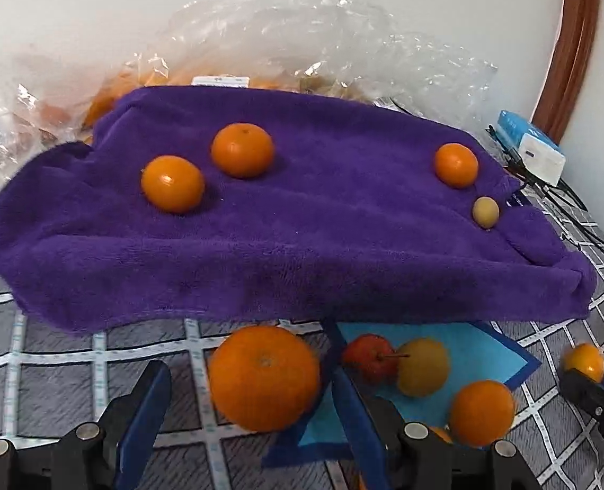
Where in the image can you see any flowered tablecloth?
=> I don't see the flowered tablecloth anywhere in the frame.
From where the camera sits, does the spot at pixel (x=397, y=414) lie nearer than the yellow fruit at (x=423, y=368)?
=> Yes
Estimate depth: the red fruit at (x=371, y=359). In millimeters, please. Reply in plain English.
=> Estimated at 120 millimetres.
